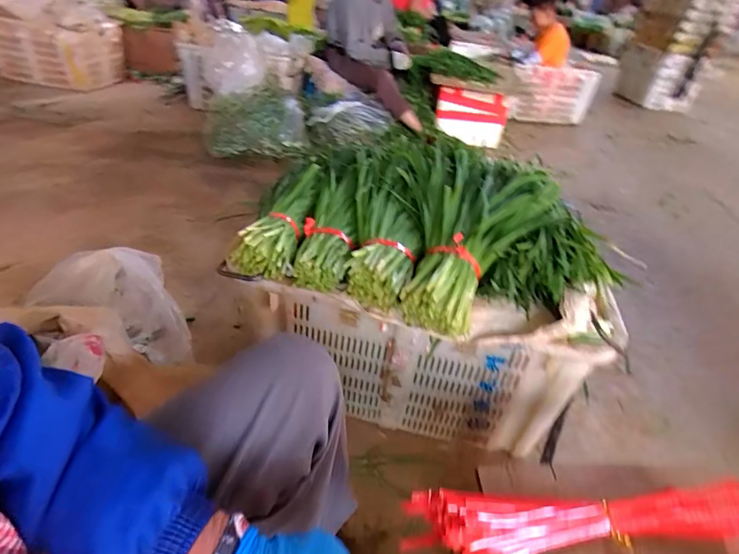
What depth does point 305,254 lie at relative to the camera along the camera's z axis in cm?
66.9

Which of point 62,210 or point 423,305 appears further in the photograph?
point 62,210

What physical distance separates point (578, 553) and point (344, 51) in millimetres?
2307

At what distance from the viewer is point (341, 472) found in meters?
0.564

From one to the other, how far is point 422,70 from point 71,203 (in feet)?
5.457

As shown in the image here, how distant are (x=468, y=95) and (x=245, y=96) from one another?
3.535 ft

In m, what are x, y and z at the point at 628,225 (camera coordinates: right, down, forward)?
(0.975, -0.194, 1.628)

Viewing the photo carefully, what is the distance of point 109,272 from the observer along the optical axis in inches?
39.48

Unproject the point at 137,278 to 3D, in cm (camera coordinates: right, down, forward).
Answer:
(-53.1, 0.4, 99.1)

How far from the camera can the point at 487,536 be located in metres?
0.445

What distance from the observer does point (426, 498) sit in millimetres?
487

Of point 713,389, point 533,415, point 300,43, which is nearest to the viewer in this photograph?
point 533,415

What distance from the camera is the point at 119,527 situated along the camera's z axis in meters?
0.270

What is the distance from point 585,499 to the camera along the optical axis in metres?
0.502

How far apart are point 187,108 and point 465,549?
2472 mm

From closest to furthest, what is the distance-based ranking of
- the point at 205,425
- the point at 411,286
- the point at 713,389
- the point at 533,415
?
the point at 205,425
the point at 411,286
the point at 533,415
the point at 713,389

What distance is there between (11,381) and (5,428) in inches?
1.21

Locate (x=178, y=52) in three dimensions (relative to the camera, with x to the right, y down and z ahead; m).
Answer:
(-0.987, -1.159, 2.240)

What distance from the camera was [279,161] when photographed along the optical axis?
1.909 metres

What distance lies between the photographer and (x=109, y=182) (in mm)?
1698

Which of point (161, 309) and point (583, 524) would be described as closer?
point (583, 524)

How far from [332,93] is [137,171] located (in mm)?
1099

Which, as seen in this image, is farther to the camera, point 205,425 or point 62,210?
point 62,210
